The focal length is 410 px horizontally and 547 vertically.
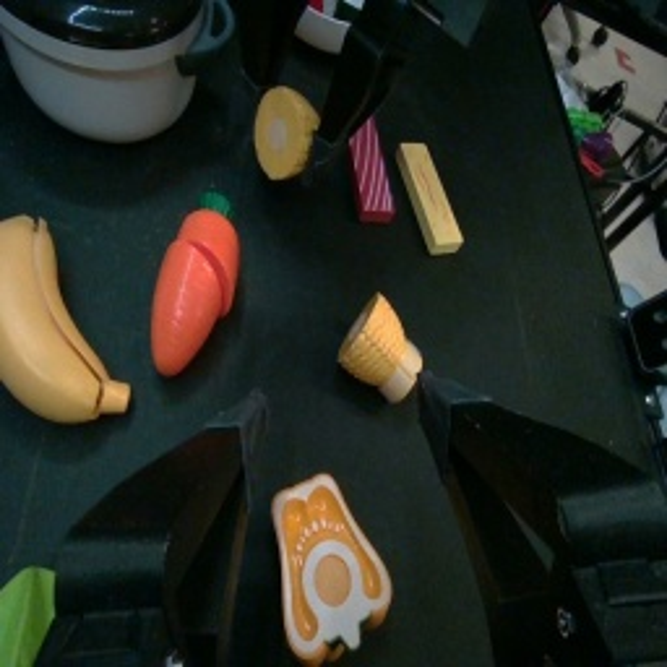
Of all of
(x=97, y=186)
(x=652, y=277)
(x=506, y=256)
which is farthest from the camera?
(x=652, y=277)

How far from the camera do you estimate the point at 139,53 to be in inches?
7.67

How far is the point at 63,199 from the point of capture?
0.222 m

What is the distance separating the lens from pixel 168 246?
0.226 meters

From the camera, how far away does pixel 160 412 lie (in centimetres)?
19.6

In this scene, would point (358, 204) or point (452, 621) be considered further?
point (358, 204)

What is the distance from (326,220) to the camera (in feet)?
0.876

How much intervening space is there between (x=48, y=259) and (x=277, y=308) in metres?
0.112

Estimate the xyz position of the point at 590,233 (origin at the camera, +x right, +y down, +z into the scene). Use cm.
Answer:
(22.4, -6.8, 35.5)

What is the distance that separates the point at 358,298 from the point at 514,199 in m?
0.174

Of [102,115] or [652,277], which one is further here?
[652,277]

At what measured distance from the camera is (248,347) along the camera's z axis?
0.221 meters

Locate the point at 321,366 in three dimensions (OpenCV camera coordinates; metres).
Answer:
(-0.007, 0.012, 0.230)

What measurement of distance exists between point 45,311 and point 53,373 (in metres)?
0.023

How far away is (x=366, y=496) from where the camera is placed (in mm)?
212

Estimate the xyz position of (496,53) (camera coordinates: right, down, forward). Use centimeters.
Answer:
(16.5, -21.7, 41.4)

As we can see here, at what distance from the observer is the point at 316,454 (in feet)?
0.698

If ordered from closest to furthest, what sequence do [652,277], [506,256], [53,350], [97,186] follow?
[53,350] → [97,186] → [506,256] → [652,277]

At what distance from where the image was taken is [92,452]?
0.184 metres

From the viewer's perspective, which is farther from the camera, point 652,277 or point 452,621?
point 652,277

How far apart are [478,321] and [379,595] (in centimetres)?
16.0

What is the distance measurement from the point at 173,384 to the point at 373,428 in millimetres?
107

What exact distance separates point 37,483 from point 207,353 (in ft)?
0.275
